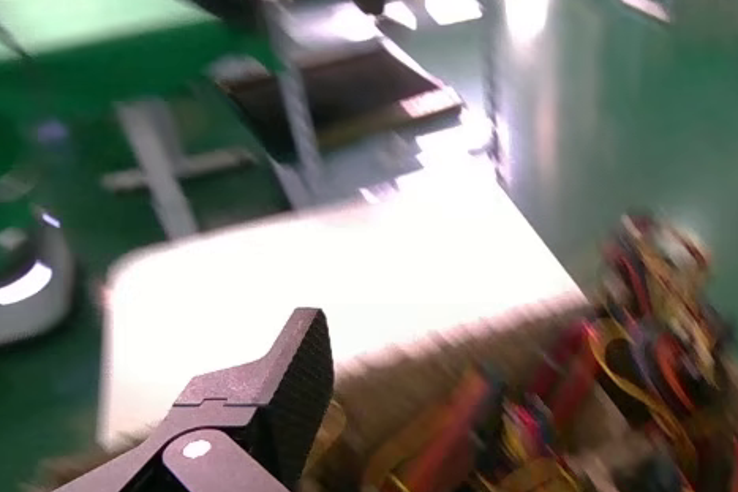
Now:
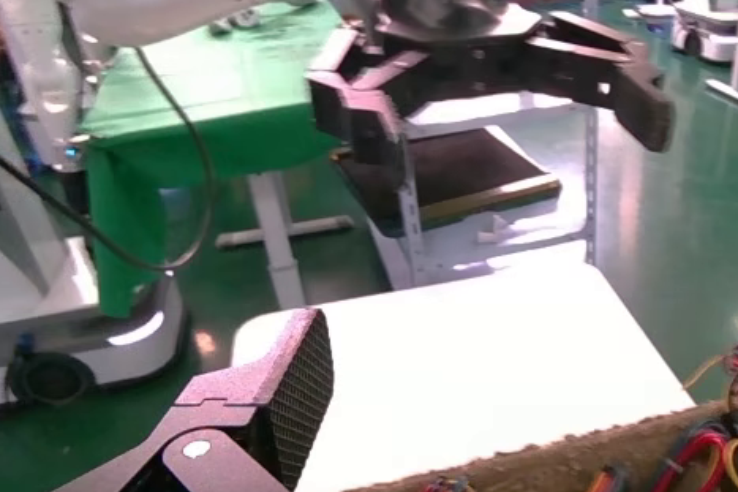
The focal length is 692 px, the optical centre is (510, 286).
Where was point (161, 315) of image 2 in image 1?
[47, 269]
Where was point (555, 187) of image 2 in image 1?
[457, 104]
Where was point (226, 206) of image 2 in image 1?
[114, 149]
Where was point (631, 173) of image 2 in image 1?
[542, 93]
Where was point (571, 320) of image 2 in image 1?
[471, 236]
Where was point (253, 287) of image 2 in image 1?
[147, 229]
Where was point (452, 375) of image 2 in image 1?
[348, 301]
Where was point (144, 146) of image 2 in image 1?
out of view
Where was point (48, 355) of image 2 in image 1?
out of view
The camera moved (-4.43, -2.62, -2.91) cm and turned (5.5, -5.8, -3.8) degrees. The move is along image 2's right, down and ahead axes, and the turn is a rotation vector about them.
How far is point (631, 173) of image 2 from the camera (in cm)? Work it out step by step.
Match in image 1: (542, 93)
Lens distortion: small
Without the rotation = (542, 93) rotated by (-5.5, 5.8, 3.8) degrees = (622, 166)
Parallax in x = 622 - 631 = -9 px, too small to triangulate
Depth by eye ~ 287.0 cm
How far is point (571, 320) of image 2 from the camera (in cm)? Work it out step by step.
Match in image 1: (471, 236)
Lens distortion: small
Without the rotation = (471, 236) rotated by (-5.5, 5.8, 3.8) degrees = (542, 302)
Parallax in x = 542 - 571 = -29 px
Pixels from centre = 542 - 510 = 32 px
Depth = (focal length * move right - pixels from centre * move ahead) / parallax = (692 * (-4.43) - 32 * (-2.91)) / (-29) = (-3065.56 - (-93.12)) / (-29) = -2972.44 / (-29) = 102.5 cm
